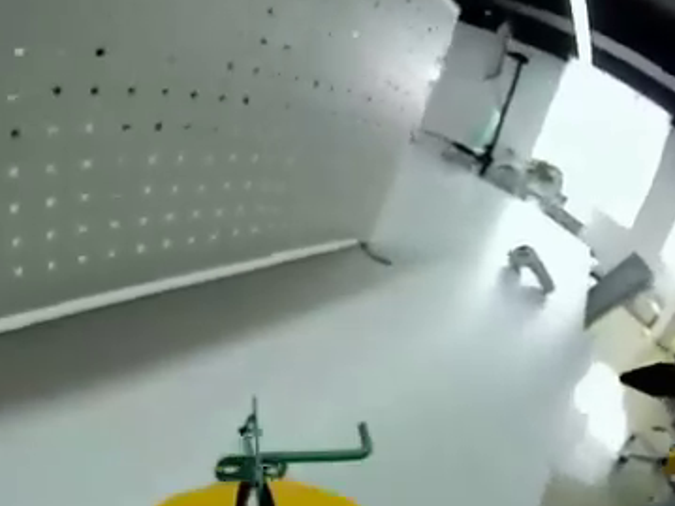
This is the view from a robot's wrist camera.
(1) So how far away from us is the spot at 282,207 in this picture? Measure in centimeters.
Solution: about 41.3 cm
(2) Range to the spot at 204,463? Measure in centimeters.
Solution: about 20.9 cm
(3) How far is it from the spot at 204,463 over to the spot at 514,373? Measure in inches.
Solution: about 14.7 in
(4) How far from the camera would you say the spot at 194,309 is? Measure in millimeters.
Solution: about 331 mm
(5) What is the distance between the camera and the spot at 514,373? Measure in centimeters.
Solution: about 43.5 cm
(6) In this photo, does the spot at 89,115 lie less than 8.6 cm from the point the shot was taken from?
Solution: no
